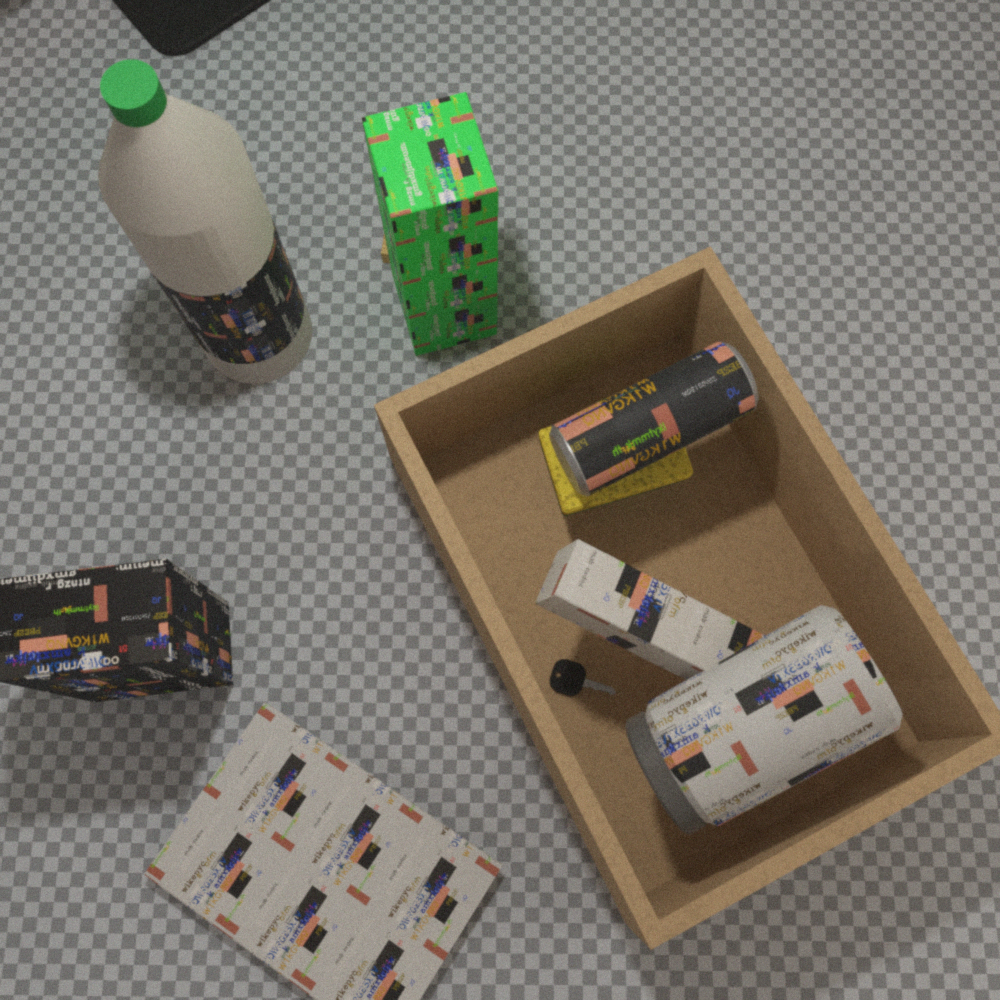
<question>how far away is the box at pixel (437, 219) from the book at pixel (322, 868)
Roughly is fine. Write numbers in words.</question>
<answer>Seventeen inches</answer>
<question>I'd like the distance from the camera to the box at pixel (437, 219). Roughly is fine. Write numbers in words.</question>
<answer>Twenty-six inches</answer>
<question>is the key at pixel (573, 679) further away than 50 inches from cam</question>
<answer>No</answer>
